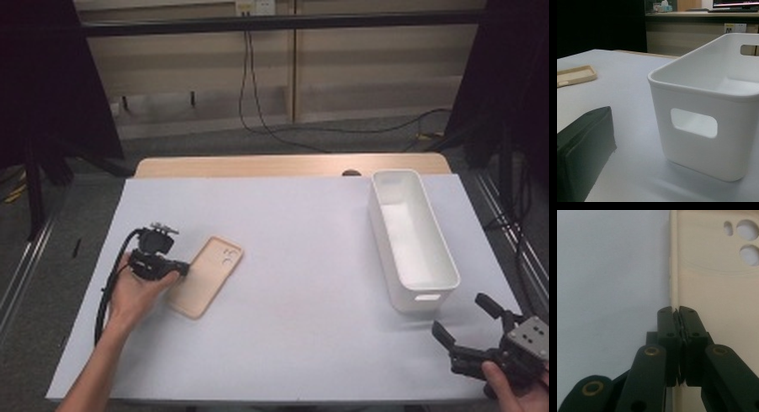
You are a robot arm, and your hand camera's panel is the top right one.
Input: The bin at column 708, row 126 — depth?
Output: 24.8 centimetres.
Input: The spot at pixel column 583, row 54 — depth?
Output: 69.2 centimetres.
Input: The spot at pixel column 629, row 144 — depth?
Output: 23.4 centimetres.
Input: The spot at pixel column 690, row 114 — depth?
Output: 27.4 centimetres.
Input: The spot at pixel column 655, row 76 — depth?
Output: 16.9 centimetres.
